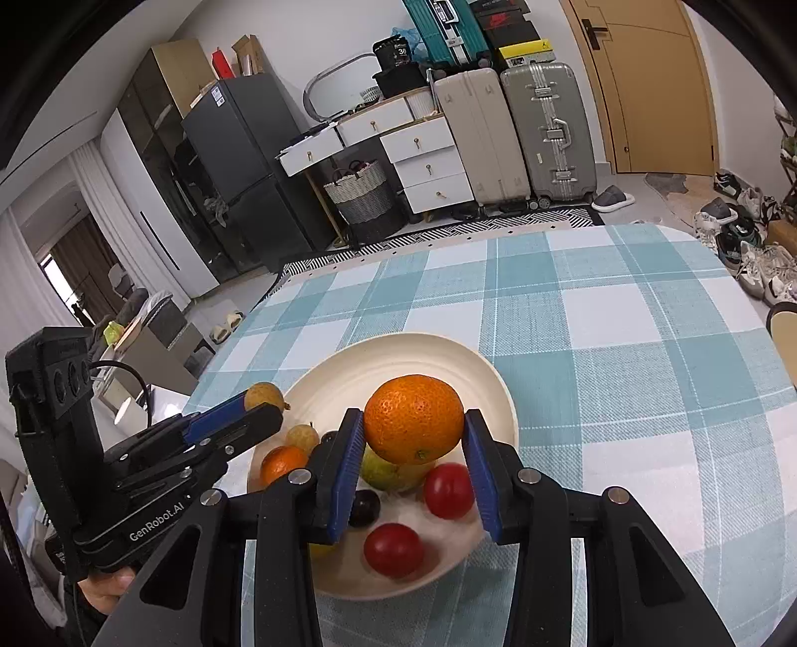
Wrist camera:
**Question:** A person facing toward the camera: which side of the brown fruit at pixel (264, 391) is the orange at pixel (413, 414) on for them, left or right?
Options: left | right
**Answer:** left

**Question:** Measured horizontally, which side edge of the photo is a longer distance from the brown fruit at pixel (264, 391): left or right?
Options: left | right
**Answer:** right

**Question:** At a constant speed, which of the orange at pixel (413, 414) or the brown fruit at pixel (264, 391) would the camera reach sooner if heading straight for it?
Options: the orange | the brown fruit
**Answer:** the orange

